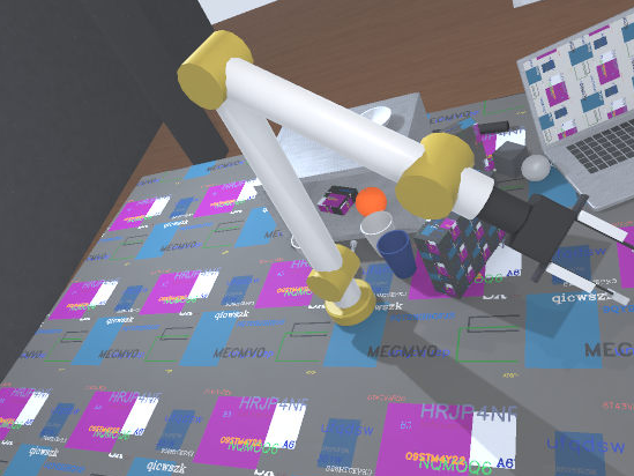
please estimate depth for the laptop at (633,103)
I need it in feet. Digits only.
4
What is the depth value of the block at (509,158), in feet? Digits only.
4
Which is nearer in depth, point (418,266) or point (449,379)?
point (449,379)
